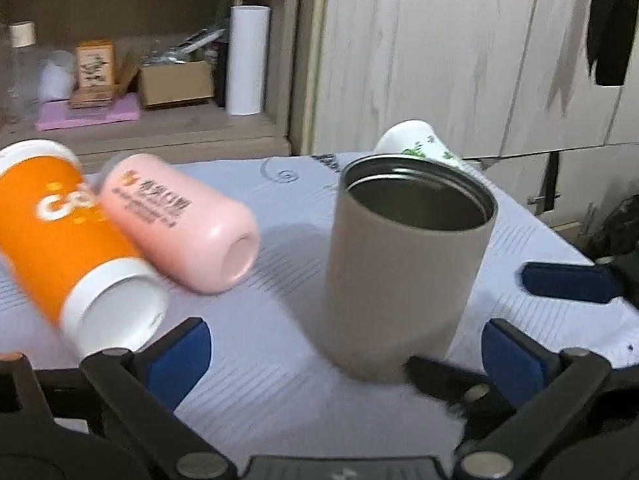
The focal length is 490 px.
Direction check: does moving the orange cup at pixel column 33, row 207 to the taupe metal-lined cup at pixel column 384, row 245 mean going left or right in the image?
right
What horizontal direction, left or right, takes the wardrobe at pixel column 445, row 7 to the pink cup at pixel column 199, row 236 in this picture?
left
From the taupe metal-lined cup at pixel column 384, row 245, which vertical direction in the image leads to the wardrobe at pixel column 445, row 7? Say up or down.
up
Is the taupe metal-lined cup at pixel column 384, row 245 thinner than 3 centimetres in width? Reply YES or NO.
NO
